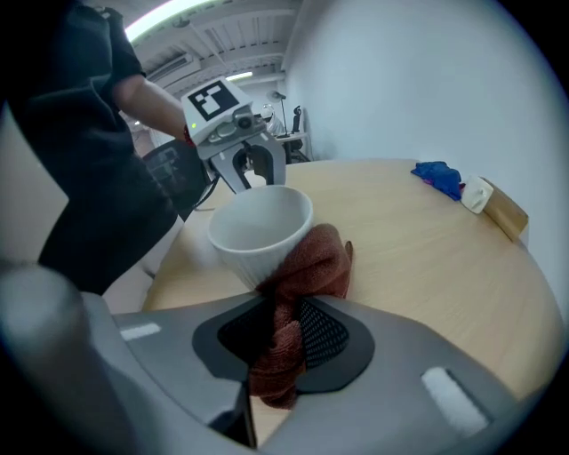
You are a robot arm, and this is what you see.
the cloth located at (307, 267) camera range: 0.102m
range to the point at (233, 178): 0.164m
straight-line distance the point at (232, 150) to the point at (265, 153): 0.046m
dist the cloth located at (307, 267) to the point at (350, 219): 0.176m
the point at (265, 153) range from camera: 0.177m
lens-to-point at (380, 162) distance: 0.485m
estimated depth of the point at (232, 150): 0.165m
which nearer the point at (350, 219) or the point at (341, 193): The point at (350, 219)
